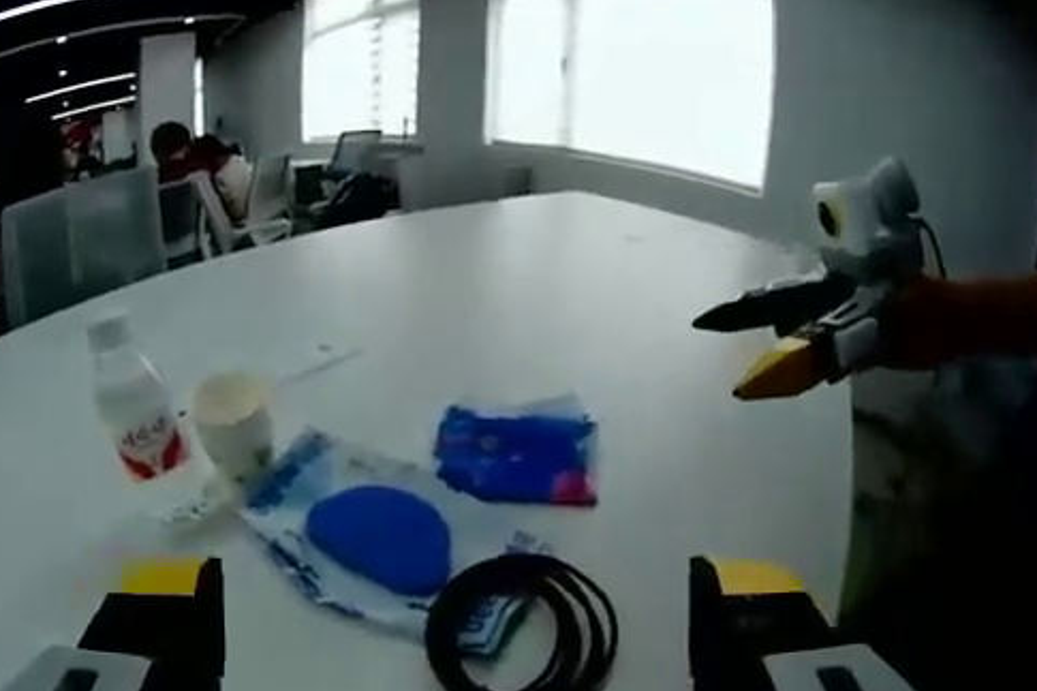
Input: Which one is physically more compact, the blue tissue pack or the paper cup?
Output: paper cup
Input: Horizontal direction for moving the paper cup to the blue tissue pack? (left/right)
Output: right
